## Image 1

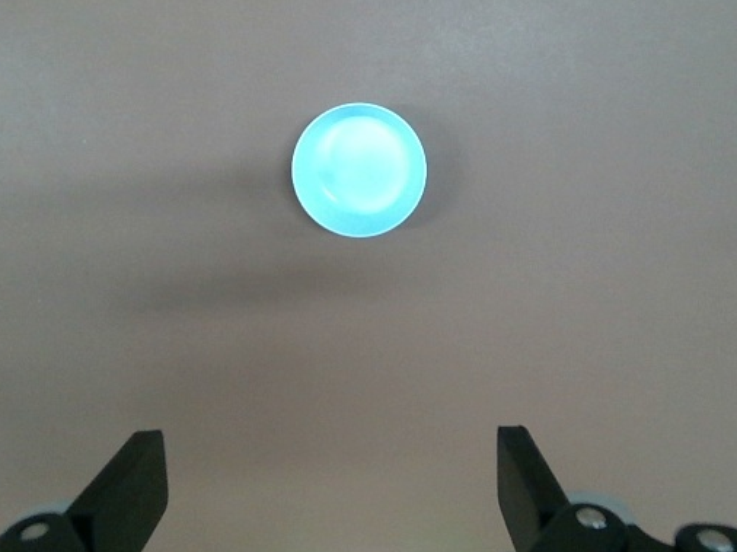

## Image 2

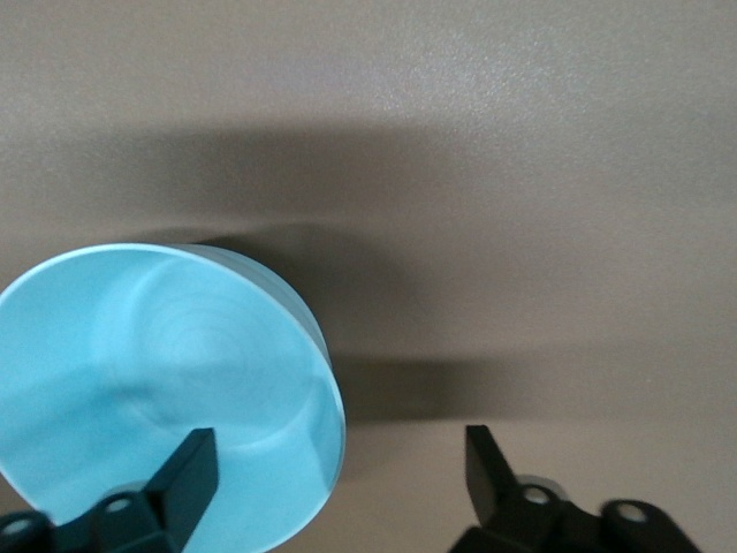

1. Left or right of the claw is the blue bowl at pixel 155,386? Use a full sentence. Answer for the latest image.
To bring the tool in line with the blue bowl at pixel 155,386, nudge it left.
